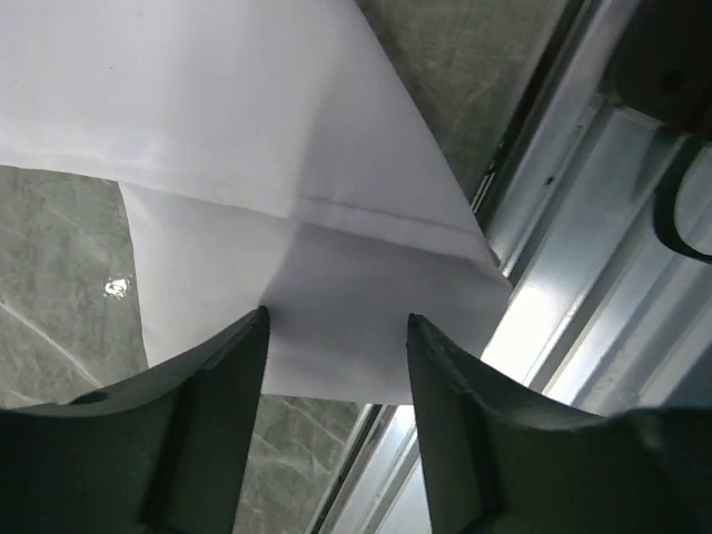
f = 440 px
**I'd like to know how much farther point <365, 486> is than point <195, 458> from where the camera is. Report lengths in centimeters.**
~10.5 centimetres

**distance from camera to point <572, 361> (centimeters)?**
~15.8 centimetres

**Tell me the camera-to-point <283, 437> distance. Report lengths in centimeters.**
~18.8 centimetres

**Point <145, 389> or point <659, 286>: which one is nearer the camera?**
point <145, 389>

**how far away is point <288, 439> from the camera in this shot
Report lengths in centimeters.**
~18.8 centimetres

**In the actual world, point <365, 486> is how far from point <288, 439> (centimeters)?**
~4.0 centimetres

